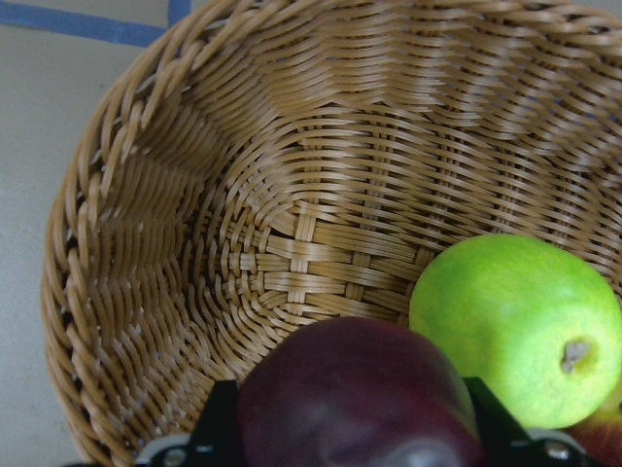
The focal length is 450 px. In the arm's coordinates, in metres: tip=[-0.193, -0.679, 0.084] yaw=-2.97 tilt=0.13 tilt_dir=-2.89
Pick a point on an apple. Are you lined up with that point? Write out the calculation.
Apple: pixel (355, 391)
Where the gripper would land: (319, 333)
Offset right in the picture ≈ -0.005 m, after correcting for the viewing angle (in raw pixels, the point is right of the landing spot)
Offset up in the picture ≈ 0.018 m, after correcting for the viewing angle (in raw pixels, the point is below the landing spot)
Picture right, in the arm's axes = (cos(yaw), sin(yaw)) = (cos(-2.97), sin(-2.97)) = (-0.985, -0.171)
Picture up, in the arm's axes = (-sin(yaw), cos(yaw)) = (0.171, -0.985)
Move = offset right × picture right + offset up × picture up = -0.005 × (-0.985, -0.171) + 0.018 × (0.171, -0.985) = (0.008, -0.017) m
Goal = tip + move = (-0.193, -0.679) + (0.008, -0.017) = (-0.185, -0.696) m
Distance to move = √(0.008² + (-0.017)²) = 0.019 m
Lined up (within 0.02 m)? 0.019 < 0.02, so yes
